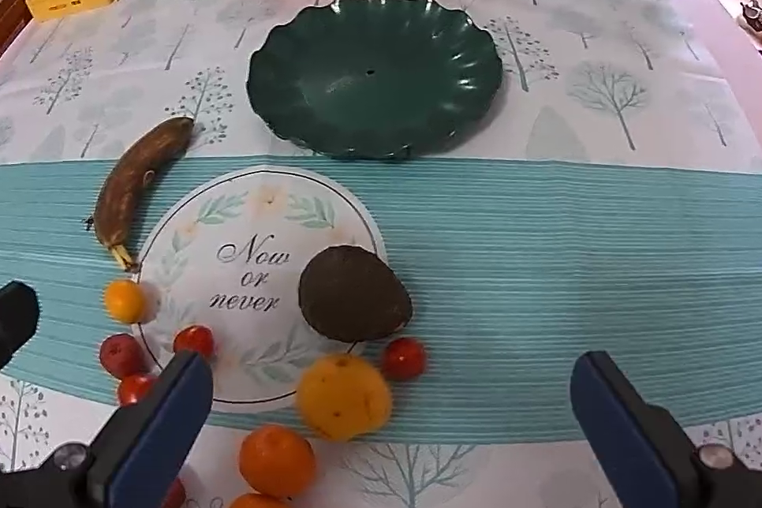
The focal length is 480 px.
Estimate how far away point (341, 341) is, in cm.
28.9
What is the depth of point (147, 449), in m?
0.079
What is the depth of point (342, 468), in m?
0.269
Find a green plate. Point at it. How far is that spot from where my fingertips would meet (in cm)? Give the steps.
Where the fingertips would meet: at (395, 352), depth ≈ 12.9 cm
Green plate: at (382, 74), depth ≈ 44.7 cm
Forward = object depth - fingertip depth = 44.7 - 12.9 = 31.8 cm
Right of the fingertips ≈ -1.0 cm
Down from the fingertips ≈ -17.6 cm
Total distance = √(forward² + right² + down²) = √(31.8² + (-1.0)² + (-17.6)²) = 36.4 cm
